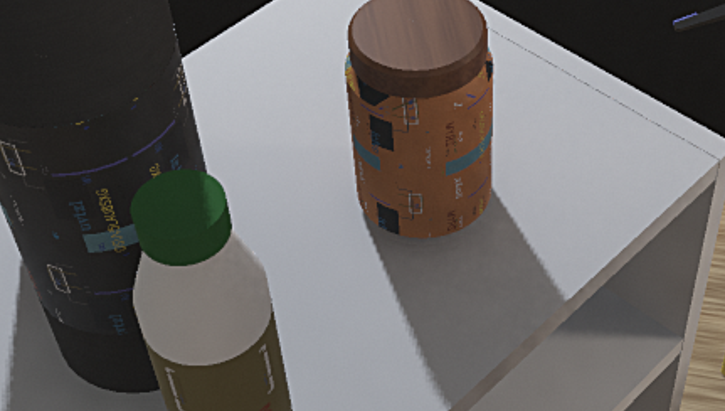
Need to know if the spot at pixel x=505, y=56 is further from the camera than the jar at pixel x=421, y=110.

Yes

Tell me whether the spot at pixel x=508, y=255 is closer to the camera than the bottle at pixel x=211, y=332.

No

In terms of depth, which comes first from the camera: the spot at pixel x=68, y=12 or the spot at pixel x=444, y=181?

The spot at pixel x=68, y=12

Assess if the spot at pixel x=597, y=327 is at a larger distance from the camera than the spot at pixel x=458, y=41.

Yes

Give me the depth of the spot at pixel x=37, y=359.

542 millimeters

